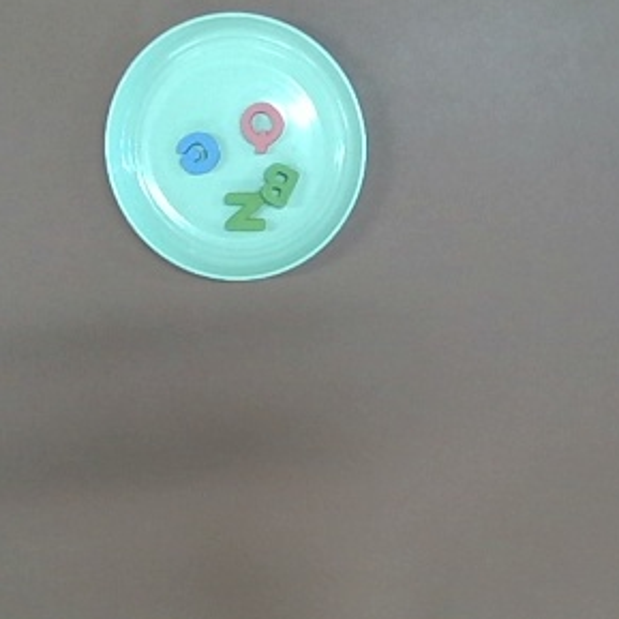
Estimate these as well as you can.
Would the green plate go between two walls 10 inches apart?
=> Yes
